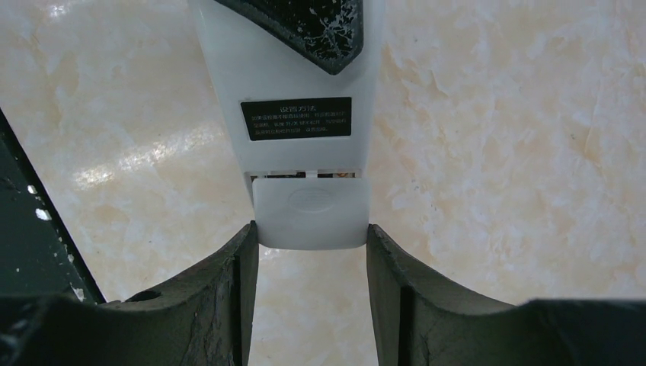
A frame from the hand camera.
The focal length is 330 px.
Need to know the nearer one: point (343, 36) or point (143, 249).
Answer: point (343, 36)
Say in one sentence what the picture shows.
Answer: A gripper with two dark fingers holds a white cover at the end of a white device with a black panel, lying on a beige marbled surface.
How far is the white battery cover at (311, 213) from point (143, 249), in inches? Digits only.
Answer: 6.9
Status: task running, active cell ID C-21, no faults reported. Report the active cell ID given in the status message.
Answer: The active cell ID is C-21.
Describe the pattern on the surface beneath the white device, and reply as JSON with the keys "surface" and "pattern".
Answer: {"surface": "beige glossy surface", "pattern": "marbled, with tan and orange-brown patches"}
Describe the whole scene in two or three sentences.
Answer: A white device with a black panel and a black printed label lies on a glossy, beige marbled surface. Two dark gripper fingers reach in from the bottom and hold a white cover at the device's lower end. Part of a dark object with a few white marks is visible at the left edge.
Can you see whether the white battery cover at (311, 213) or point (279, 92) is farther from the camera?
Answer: white battery cover at (311, 213)
